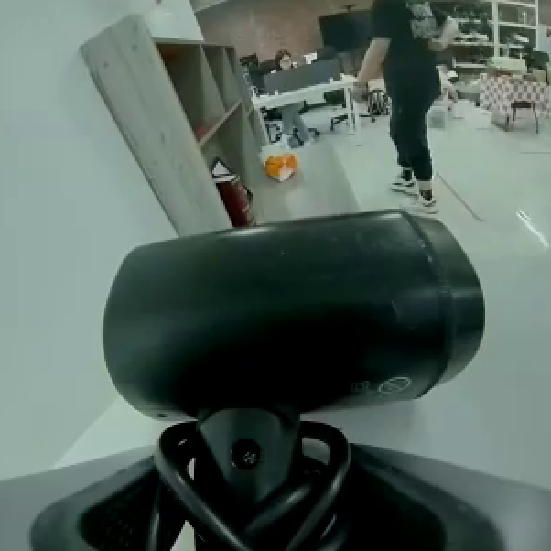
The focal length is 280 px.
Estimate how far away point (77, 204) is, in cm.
36.5
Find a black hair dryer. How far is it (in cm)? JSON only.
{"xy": [297, 312], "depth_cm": 7.4}
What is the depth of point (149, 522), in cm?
7.8
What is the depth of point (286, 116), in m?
3.232
